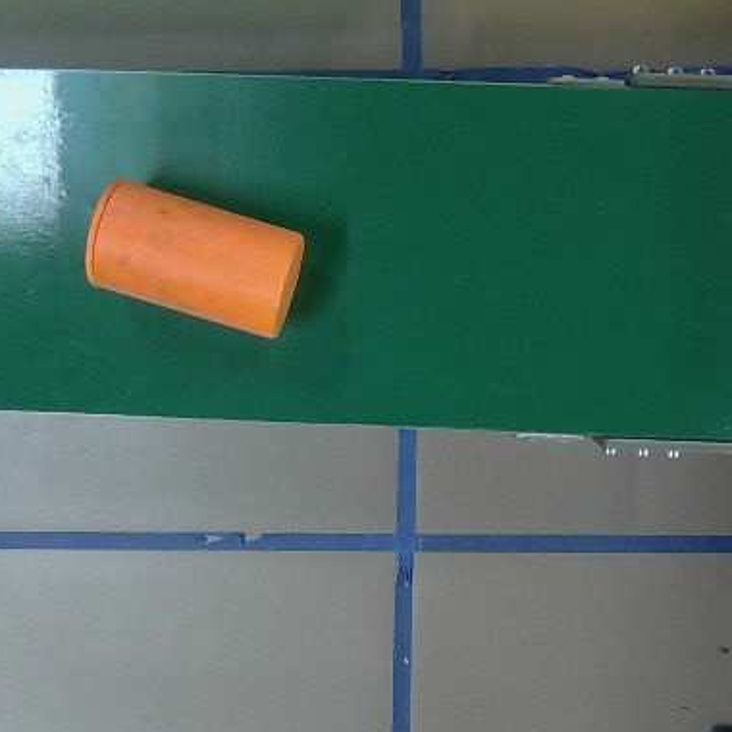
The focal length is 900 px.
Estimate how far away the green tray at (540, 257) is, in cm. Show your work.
Physical size ≈ 14.7 cm
Opposite edges: (267, 418), (277, 78)
Size in the image = sqrt((277 - 267)^2 + (418 - 78)^2) = 340 px
Depth = focal length * physical size / size in the image = 900 * 14.7 / 340 = 38.9 cm
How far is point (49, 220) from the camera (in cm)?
39.6
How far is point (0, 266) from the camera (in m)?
0.399
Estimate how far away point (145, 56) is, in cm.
44.5
